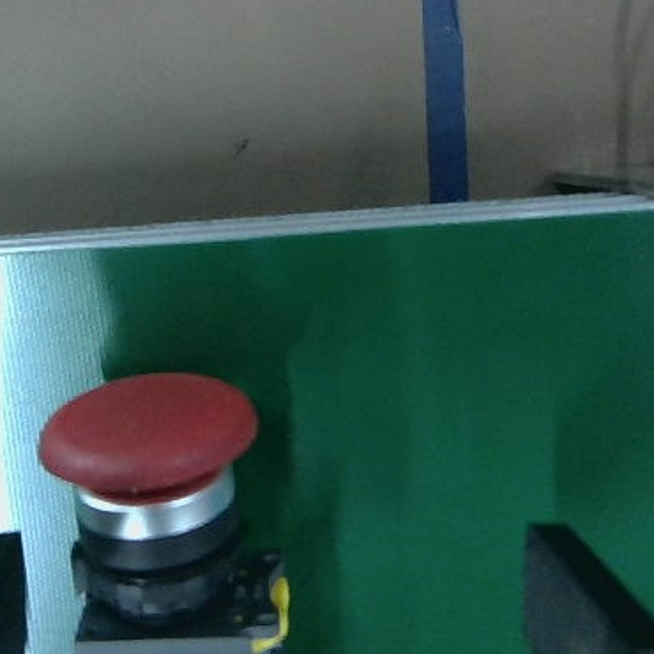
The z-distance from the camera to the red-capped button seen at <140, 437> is 14.1cm.
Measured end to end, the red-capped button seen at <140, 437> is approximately 3.9cm.
